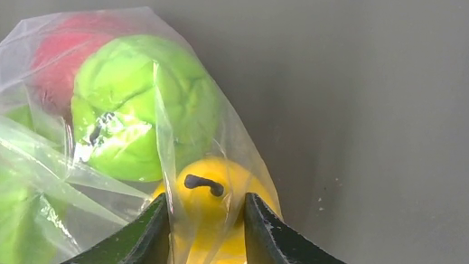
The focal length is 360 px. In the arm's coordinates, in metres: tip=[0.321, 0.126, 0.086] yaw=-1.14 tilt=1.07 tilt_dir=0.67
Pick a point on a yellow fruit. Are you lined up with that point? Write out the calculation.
Yellow fruit: at (211, 245)
Spot straight below the gripper: (209, 201)
Gap right in the image ~ 0.000 m
Gap up in the image ~ -0.017 m
Image right, in the arm's axes = (cos(yaw), sin(yaw)) = (cos(-1.14), sin(-1.14)) = (0.418, -0.909)
Image up, in the arm's axes = (-sin(yaw), cos(yaw)) = (0.909, 0.418)
Move = gap right * image right + gap up * image up = 0.000 * (0.418, -0.909) + (-0.017) * (0.909, 0.418) = (-0.015, -0.007) m
Target = tip + move = (0.321, 0.126) + (-0.015, -0.007) = (0.306, 0.119) m
Distance to move = sqrt((-0.015)**2 + (-0.007)**2) = 0.017 m
Lined up (within 0.02 m)? 0.017 < 0.02, so yes
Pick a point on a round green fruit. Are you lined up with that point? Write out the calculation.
Round green fruit: at (142, 105)
Spot straight below the gripper: (209, 201)
Gap right in the image ~ -0.027 m
Gap up in the image ~ 0.042 m
Image right, in the arm's axes = (cos(yaw), sin(yaw)) = (cos(-1.14), sin(-1.14)) = (0.418, -0.909)
Image up, in the arm's axes = (-sin(yaw), cos(yaw)) = (0.909, 0.418)
Move = gap right * image right + gap up * image up = -0.027 * (0.418, -0.909) + 0.042 * (0.909, 0.418) = (0.027, 0.042) m
Target = tip + move = (0.321, 0.126) + (0.027, 0.042) = (0.348, 0.168) m
Distance to move = sqrt(0.027**2 + 0.042**2) = 0.050 m
Lined up (within 0.02 m)? 0.050 >= 0.02, so no
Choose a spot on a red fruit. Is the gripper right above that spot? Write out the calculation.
Red fruit: at (60, 55)
Spot straight below the gripper: (209, 201)
Gap right in the image ~ -0.099 m
Gap up in the image ~ 0.085 m
Image right, in the arm's axes = (cos(yaw), sin(yaw)) = (cos(-1.14), sin(-1.14)) = (0.418, -0.909)
Image up, in the arm's axes = (-sin(yaw), cos(yaw)) = (0.909, 0.418)
Move = gap right * image right + gap up * image up = -0.099 * (0.418, -0.909) + 0.085 * (0.909, 0.418) = (0.036, 0.126) m
Target = tip + move = (0.321, 0.126) + (0.036, 0.126) = (0.357, 0.252) m
Distance to move = sqrt(0.036**2 + 0.126**2) = 0.131 m
Lined up (within 0.02 m)? 0.131 >= 0.02, so no
